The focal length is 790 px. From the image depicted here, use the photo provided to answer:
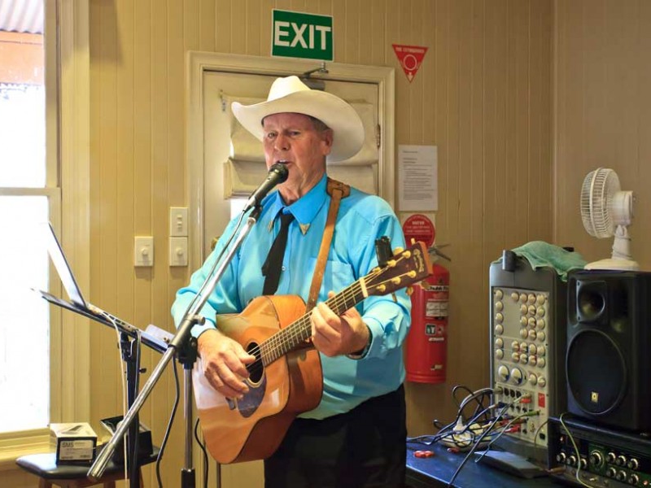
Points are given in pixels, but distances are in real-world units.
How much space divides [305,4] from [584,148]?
141 cm

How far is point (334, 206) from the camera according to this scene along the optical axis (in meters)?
2.02

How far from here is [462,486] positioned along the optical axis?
2.34m

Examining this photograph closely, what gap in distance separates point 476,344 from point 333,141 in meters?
1.74

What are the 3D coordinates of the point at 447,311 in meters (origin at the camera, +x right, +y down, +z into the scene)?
(0.54, 0.30, 3.45)

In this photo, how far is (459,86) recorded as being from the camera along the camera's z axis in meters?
3.56

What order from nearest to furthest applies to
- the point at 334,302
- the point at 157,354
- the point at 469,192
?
the point at 334,302, the point at 157,354, the point at 469,192

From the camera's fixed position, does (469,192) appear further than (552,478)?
Yes

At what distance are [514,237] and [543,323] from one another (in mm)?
1237

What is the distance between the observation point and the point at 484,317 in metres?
3.62

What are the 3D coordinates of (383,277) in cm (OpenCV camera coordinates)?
(12, 7, 168)

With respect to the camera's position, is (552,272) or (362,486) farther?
(552,272)

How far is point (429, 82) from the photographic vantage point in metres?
3.50

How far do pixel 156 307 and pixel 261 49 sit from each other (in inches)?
43.7

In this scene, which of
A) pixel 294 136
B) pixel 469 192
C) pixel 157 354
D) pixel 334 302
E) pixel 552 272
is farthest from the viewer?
pixel 469 192

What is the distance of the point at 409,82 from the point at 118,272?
1.49m

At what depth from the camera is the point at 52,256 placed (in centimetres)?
180

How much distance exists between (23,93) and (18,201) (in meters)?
0.40

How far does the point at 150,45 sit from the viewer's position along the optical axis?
3.00 meters

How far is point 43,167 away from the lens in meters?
2.96

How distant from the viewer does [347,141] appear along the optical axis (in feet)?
7.16

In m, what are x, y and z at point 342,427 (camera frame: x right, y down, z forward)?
(0.04, 0.45, 1.93)
